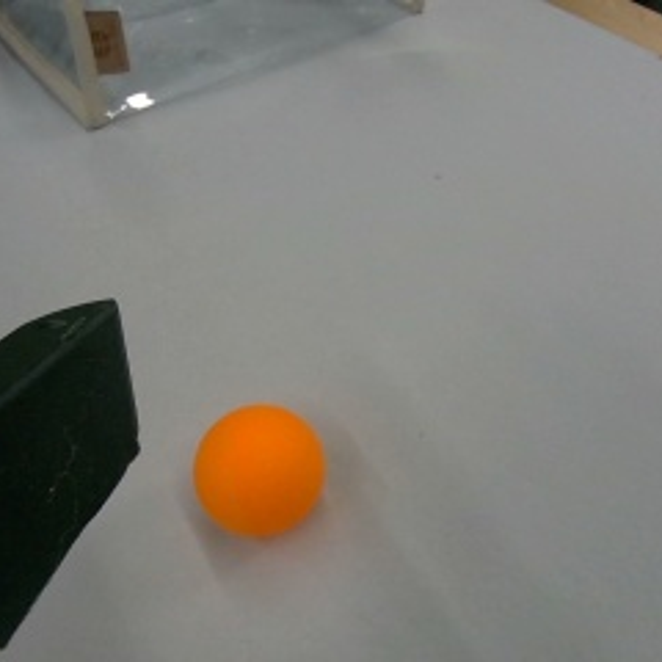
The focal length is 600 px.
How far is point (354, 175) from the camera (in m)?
0.309
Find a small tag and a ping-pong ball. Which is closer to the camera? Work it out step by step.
Small tag: pixel (106, 48), depth ≈ 31.2 cm
Ping-pong ball: pixel (260, 467), depth ≈ 17.2 cm
Comparison: 17.2 < 31.2
Closer: ping-pong ball
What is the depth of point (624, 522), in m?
0.197
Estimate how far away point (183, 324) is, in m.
0.247
